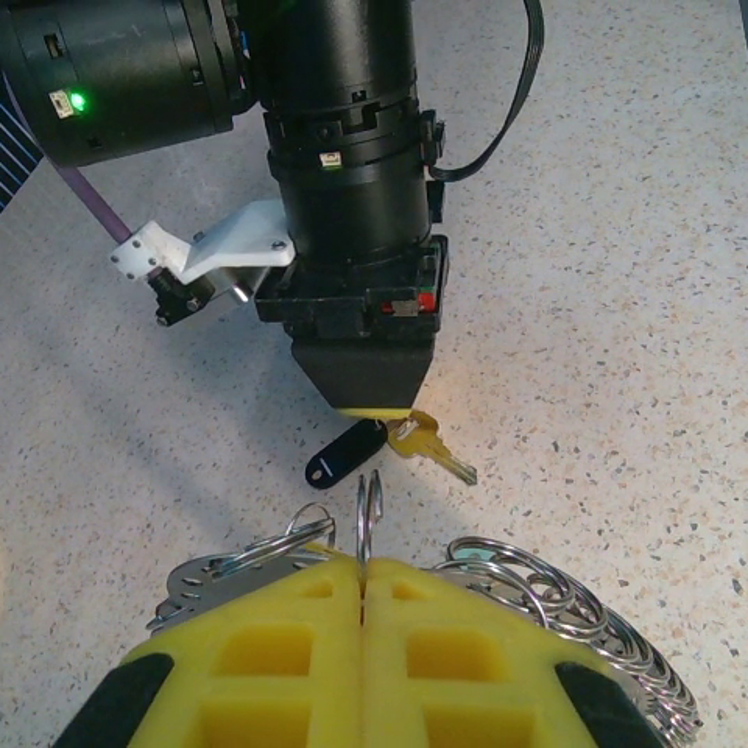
Distance from the jaw tips to the yellow key at (430, 449) along the approach axis? Tell me briefly.
Answer:
Something like 178mm.
Q: lateral offset of the yellow key at (430, 449) from the end effector's fingertips. Tell me briefly.
Answer:
Something like 32mm to the right.
